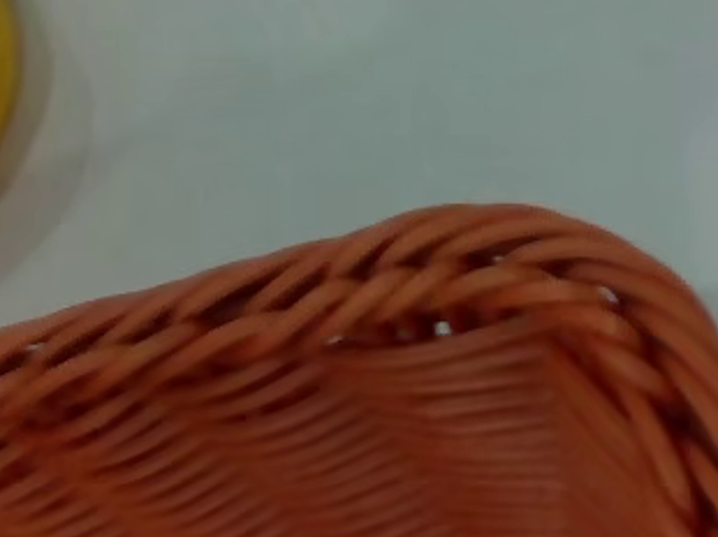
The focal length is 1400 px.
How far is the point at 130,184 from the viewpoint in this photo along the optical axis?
1.047 feet

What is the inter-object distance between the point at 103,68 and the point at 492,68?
0.090 m

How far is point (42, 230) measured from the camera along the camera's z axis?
0.319 m

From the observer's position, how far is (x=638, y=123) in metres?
0.302

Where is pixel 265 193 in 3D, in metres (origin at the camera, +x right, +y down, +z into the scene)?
(-0.021, -0.017, 0.312)

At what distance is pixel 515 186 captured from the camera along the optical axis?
0.301 meters

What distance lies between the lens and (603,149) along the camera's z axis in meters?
0.301

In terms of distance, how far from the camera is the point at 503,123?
1.006 ft

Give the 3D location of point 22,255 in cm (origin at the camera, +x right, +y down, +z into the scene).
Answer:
(-7.5, -0.3, 31.8)

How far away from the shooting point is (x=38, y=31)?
1.097 feet

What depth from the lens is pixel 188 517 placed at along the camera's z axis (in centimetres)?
25.0

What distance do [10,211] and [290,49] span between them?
7.3 cm

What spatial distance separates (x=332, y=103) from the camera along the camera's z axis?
0.316 m

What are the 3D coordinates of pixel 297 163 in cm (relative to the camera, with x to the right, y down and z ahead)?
(-1.4, -2.3, 31.3)

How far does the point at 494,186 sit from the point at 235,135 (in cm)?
6.1

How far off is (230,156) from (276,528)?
0.097 meters
